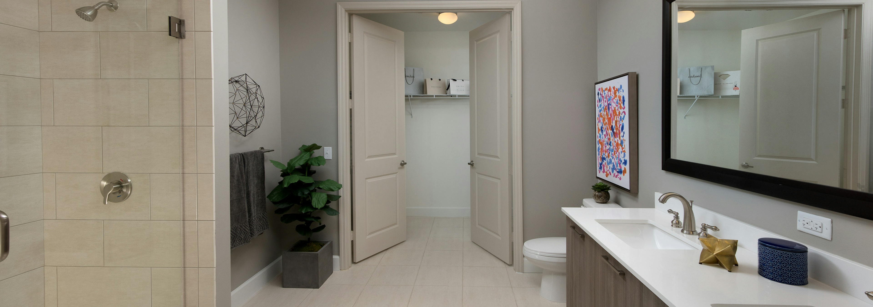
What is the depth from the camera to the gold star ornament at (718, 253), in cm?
121.4
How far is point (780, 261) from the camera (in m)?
1.079
